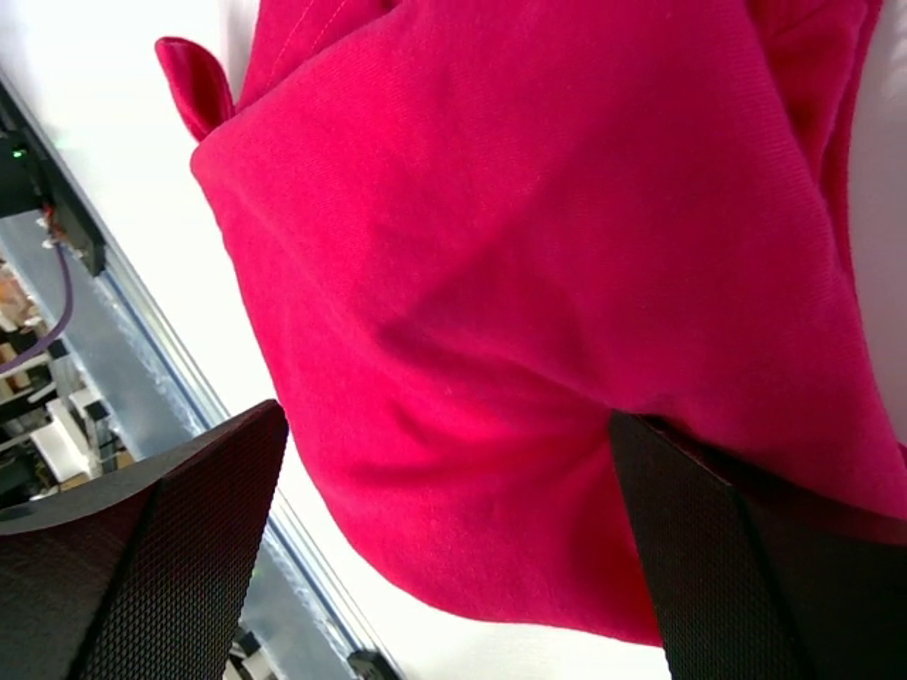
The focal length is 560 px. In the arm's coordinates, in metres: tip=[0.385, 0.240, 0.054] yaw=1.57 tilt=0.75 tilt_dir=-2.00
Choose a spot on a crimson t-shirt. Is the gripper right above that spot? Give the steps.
Crimson t-shirt: at (539, 284)
Going straight down, the gripper lands at: (445, 406)
Offset right in the image ≈ 0.023 m
Offset up in the image ≈ 0.044 m
Image right, in the arm's axes = (cos(yaw), sin(yaw)) = (cos(1.57), sin(1.57)) = (0.001, 1.000)
Image up, in the arm's axes = (-sin(yaw), cos(yaw)) = (-1.000, 0.001)
Move = offset right × image right + offset up × image up = 0.023 × (0.001, 1.000) + 0.044 × (-1.000, 0.001) = (-0.044, 0.023) m
New position = tip + move = (0.385, 0.240) + (-0.044, 0.023) = (0.341, 0.263) m
Distance to move = √((-0.044)² + 0.023²) = 0.050 m
Lined up (within 0.02 m)? 0.050 ≥ 0.02, so no
